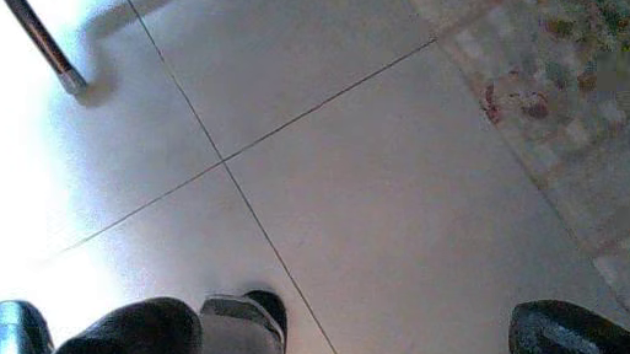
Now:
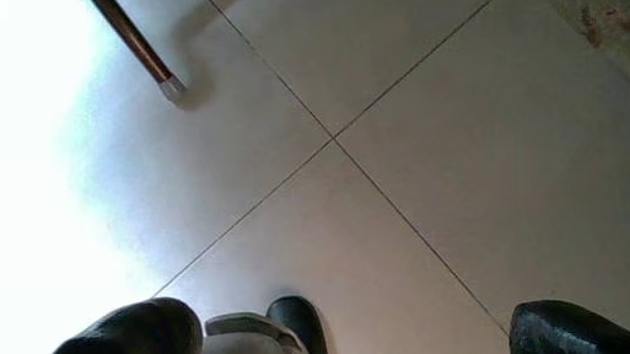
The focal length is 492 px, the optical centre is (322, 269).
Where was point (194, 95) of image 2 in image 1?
[95, 92]
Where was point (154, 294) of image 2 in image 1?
[17, 279]
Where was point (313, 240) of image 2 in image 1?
[184, 257]
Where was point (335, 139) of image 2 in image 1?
[225, 163]
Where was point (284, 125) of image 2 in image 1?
[177, 140]
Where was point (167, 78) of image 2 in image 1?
[65, 70]
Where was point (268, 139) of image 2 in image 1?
[159, 150]
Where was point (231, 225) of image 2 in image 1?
[106, 227]
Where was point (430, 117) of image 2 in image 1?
[321, 159]
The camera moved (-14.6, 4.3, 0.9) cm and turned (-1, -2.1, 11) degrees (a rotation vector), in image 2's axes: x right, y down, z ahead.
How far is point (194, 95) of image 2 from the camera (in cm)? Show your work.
Match in image 1: (95, 92)
Lens distortion: small
Without the rotation = (95, 92) rotated by (1, 2.1, -11) degrees = (85, 130)
Shift in x = 85 - 194 = -109 px
Pixels from centre = 85 - 322 = -237 px
Depth = (focal length * move right - pixels from centre * move ahead) / shift = (492 * (-14.6) - (-237) * 0.9) / (-109) = (-7183.2 - (-213.3)) / (-109) = -6969.9 / (-109) = 63.9 cm
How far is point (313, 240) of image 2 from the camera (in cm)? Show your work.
Match in image 1: (184, 257)
Lens distortion: small
Without the rotation = (184, 257) rotated by (1, 2.1, -11) degrees = (203, 273)
Shift in x = 203 - 313 = -110 px
Pixels from centre = 203 - 322 = -119 px
Depth = (focal length * move right - pixels from centre * move ahead) / shift = (492 * (-14.6) - (-119) * 0.9) / (-110) = (-7183.2 - (-107.1)) / (-110) = -7076.1 / (-110) = 64.3 cm
